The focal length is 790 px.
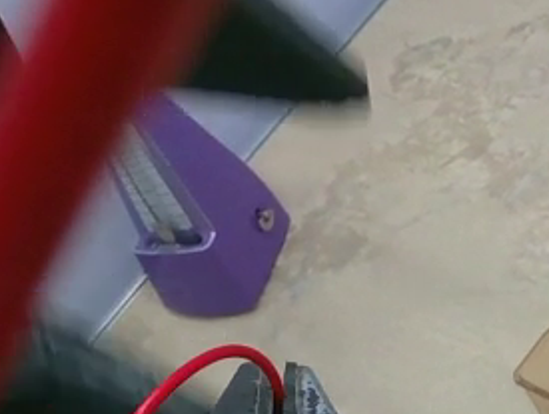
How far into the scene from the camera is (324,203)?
663mm

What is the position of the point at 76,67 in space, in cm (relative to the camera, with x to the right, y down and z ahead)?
(-0.9, -0.6, 3.7)

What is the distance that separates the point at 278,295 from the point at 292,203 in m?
0.10

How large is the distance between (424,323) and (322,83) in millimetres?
365

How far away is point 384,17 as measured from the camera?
809mm

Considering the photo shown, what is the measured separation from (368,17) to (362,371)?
1.459ft

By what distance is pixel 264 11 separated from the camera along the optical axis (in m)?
0.19

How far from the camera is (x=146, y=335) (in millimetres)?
660

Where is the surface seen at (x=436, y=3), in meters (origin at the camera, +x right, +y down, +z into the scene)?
(0.157, -0.196, 0.782)

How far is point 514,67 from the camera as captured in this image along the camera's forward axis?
66.4 cm

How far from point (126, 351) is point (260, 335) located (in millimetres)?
131

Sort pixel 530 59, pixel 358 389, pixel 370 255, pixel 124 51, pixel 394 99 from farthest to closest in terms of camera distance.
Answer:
pixel 394 99, pixel 530 59, pixel 370 255, pixel 358 389, pixel 124 51

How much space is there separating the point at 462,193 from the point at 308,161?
0.537 feet

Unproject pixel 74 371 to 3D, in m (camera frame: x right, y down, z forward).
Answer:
(-0.034, 0.028, 0.132)

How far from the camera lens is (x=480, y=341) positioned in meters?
0.50

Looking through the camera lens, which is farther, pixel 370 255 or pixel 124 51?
pixel 370 255

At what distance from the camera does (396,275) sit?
22.55 inches

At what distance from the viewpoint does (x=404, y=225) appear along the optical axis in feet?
1.98

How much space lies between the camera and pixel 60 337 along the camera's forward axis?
0.13 m

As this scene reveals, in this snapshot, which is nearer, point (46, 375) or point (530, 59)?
point (46, 375)

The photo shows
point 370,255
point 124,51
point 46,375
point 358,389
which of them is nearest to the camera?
point 124,51

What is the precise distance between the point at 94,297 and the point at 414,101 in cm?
34.0
